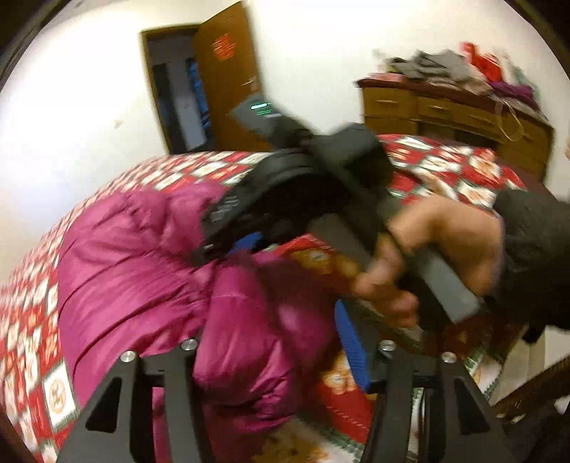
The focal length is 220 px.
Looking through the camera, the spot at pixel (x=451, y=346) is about 0.122 metres away.
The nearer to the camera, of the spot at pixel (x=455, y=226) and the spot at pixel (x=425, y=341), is the spot at pixel (x=455, y=226).
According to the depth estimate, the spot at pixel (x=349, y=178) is 0.088 metres from the camera.
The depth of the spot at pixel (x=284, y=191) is 0.093 metres.
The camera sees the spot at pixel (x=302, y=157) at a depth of 0.089 metres.
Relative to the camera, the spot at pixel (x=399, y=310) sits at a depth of 0.101 metres.
